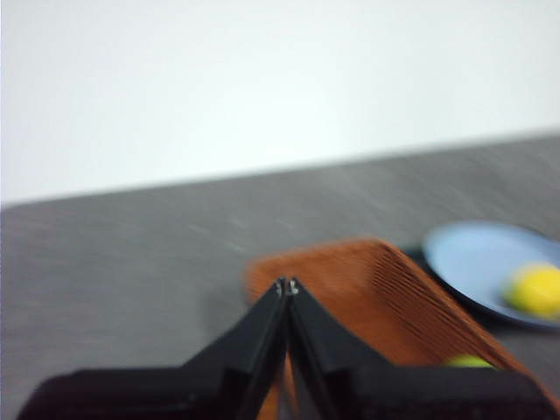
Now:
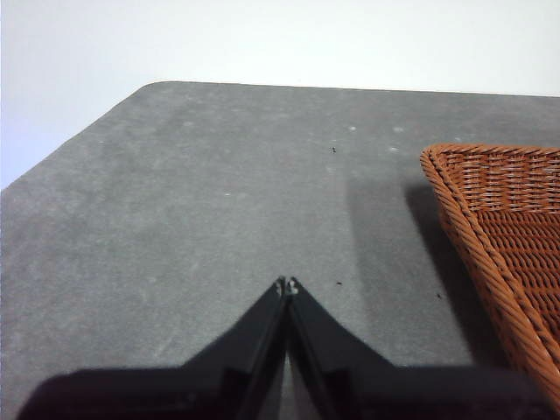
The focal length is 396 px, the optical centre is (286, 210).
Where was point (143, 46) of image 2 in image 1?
out of view
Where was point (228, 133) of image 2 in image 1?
[80, 263]
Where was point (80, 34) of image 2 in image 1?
out of view
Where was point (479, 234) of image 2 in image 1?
hidden
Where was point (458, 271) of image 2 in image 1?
hidden
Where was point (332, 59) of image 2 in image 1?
[170, 159]
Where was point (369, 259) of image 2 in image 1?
hidden
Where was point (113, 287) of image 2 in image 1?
out of view
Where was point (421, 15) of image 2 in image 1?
[237, 113]
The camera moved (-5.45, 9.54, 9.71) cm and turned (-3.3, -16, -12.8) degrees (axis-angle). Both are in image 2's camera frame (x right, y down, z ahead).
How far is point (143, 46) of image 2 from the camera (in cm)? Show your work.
Same point in image 1: out of view, so can't triangulate
Depth by eye ≈ 70.0 cm
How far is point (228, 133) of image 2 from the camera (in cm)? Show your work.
Same point in image 1: (80, 263)
Lens distortion: small
Corrected for the turn = (80, 263) rotated by (3.3, 16, 12.8) degrees = (202, 205)
Disparity in y = 205 - 133 = 72 px
Pixels from centre = 205 - 210 = -5 px
Depth = (focal length * move down - pixels from centre * move ahead) / disparity = (396 * 9.54 - (-5) * 9.71) / 72 = (3777.84 - (-48.55)) / 72 = 3826.39 / 72 = 53.1 cm
